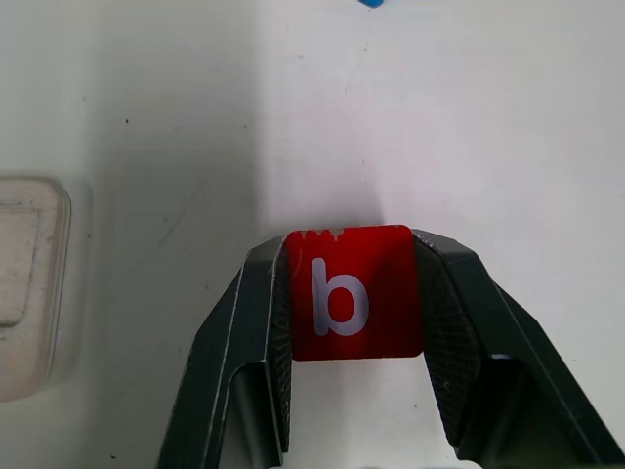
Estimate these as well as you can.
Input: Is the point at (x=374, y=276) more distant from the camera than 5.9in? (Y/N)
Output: N.
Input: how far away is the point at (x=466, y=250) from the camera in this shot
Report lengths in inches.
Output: 3.1in.
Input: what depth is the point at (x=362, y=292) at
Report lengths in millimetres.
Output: 93mm.
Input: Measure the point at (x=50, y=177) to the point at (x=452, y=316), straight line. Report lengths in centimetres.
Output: 12.9cm.
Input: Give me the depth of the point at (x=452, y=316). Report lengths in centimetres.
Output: 6.9cm.
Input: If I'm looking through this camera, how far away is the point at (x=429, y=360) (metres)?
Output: 0.087m.
